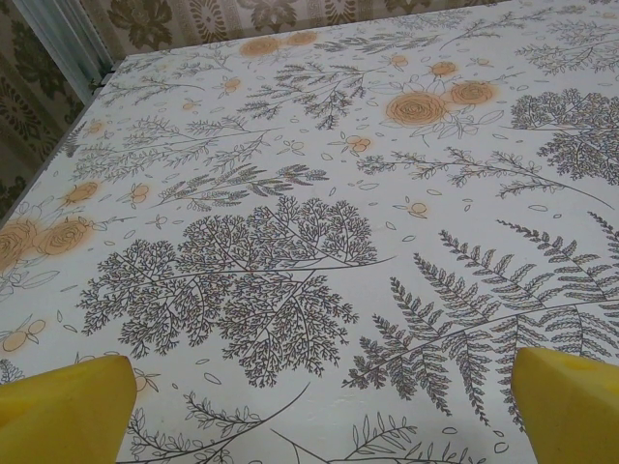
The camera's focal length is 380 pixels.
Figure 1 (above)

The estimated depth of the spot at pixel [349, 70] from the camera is 30cm.
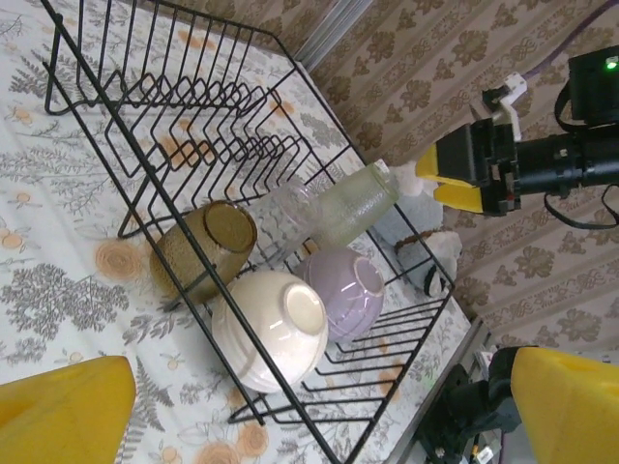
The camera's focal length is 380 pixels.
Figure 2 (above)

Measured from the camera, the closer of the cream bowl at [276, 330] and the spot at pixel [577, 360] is the spot at pixel [577, 360].
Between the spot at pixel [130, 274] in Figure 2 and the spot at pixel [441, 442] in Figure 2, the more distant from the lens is the spot at pixel [441, 442] in Figure 2.
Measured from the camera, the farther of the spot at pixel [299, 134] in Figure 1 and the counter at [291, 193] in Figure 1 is the spot at pixel [299, 134] in Figure 1.
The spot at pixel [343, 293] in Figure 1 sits 18cm from the camera.
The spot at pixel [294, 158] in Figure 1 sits 24cm from the camera.
